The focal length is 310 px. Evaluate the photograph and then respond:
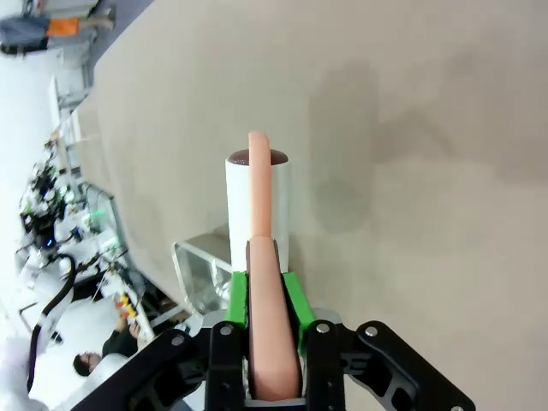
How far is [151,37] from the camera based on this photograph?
0.41 meters

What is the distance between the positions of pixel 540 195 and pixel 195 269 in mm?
432

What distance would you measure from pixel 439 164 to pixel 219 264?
249mm

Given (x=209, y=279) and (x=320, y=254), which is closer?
(x=320, y=254)

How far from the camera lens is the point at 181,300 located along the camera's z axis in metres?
0.68

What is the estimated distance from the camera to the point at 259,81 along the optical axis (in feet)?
0.94

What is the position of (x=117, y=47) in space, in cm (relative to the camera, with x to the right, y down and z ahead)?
(-32.8, -34.3, 52.6)

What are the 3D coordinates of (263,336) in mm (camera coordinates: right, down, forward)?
(-4, 45, 104)

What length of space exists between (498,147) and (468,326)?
0.14m

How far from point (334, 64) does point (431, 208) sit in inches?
5.26

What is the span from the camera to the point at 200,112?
376 millimetres

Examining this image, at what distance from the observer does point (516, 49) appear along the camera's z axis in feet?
0.41

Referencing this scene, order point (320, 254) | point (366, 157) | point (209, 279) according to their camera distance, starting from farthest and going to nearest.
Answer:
1. point (209, 279)
2. point (320, 254)
3. point (366, 157)

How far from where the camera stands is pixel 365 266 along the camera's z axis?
26.7 cm

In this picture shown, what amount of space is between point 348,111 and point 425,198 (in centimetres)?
9.0

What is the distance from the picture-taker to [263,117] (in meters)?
0.30

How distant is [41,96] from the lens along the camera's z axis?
3.28m

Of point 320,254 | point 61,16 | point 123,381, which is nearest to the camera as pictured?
point 123,381

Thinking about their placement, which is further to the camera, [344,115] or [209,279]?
[209,279]

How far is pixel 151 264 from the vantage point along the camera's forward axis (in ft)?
2.44

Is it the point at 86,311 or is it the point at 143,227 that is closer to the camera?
the point at 143,227

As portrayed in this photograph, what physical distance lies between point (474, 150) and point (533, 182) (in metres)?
0.05

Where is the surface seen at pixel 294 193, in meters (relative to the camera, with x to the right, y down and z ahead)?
(0.020, -0.018, 0.302)
